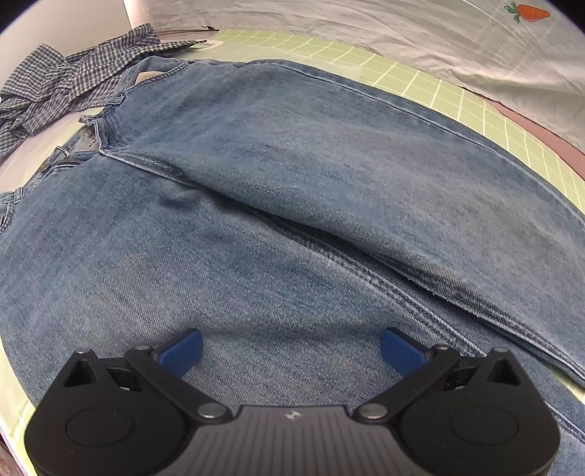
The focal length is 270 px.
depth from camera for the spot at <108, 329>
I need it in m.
0.133 m.
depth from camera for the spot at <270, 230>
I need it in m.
0.158 m.
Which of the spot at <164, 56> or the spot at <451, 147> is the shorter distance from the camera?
The spot at <451, 147>.
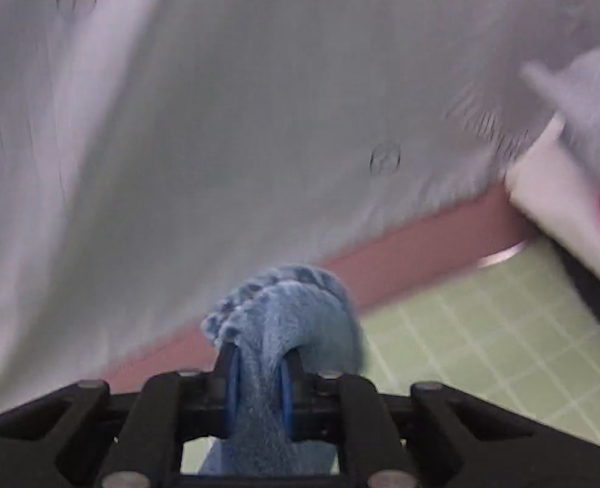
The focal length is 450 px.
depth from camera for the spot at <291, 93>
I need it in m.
0.331 m.
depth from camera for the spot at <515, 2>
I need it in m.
0.326 m.
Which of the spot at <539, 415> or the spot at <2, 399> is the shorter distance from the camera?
The spot at <539, 415>.
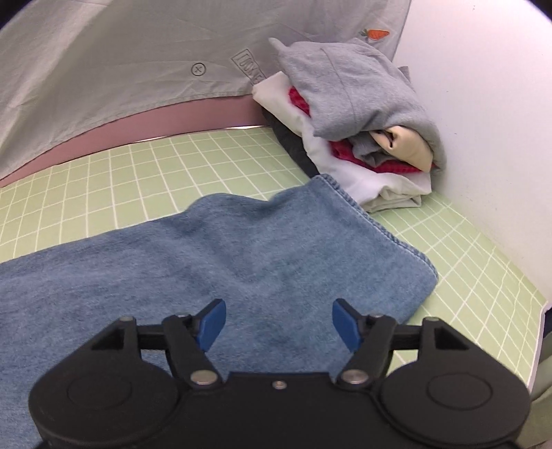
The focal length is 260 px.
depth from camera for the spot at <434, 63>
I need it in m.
0.384 m.
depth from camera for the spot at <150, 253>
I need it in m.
0.227 m.
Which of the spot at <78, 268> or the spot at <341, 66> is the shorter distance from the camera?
The spot at <78, 268>.
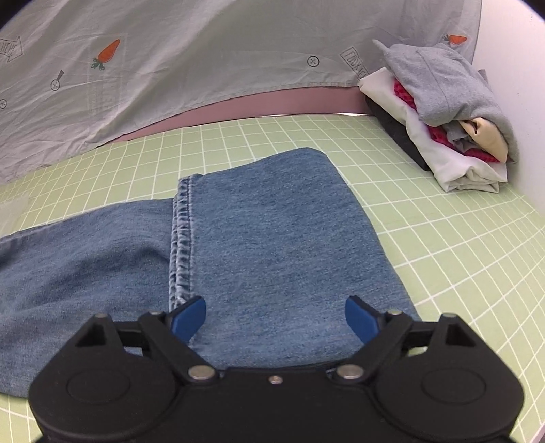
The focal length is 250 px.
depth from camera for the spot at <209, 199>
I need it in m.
0.263 m.
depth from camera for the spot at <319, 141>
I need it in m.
0.423 m.
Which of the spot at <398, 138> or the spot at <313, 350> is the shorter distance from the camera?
The spot at <313, 350>.
